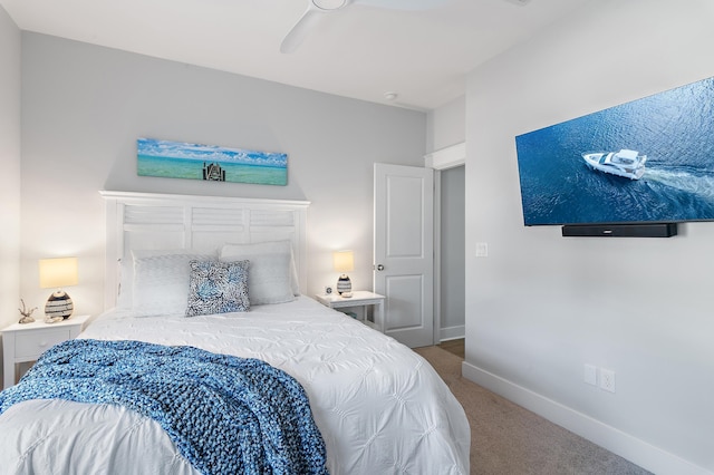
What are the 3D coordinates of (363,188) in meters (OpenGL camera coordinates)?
(0.07, 0.54, -3.77)

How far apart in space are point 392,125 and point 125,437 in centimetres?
364

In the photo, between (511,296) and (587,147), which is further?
(511,296)

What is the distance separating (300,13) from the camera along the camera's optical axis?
2.32m

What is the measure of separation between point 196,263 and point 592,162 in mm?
2691

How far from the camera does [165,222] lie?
2889mm

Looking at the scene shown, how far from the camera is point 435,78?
3197 millimetres

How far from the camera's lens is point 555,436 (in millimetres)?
2162

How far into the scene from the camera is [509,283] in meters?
2.68

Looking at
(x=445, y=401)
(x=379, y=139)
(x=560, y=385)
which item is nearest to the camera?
(x=445, y=401)

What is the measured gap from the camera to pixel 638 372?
1.91 metres

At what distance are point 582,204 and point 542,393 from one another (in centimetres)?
136

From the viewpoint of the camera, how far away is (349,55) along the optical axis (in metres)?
2.80

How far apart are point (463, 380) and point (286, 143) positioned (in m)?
2.78

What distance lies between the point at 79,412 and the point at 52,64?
2.87 meters

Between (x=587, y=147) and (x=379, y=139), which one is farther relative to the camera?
(x=379, y=139)

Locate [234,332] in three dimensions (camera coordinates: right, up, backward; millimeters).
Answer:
(-686, -535, -1905)

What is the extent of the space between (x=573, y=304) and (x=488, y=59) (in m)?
2.05

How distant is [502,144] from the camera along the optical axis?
2.72 meters

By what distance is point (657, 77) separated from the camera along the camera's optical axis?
1844mm

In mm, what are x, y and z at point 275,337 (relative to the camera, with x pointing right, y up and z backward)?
(-439, -534, -1815)

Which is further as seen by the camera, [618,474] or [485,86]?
[485,86]

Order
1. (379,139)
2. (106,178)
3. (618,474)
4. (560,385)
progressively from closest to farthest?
(618,474) < (560,385) < (106,178) < (379,139)
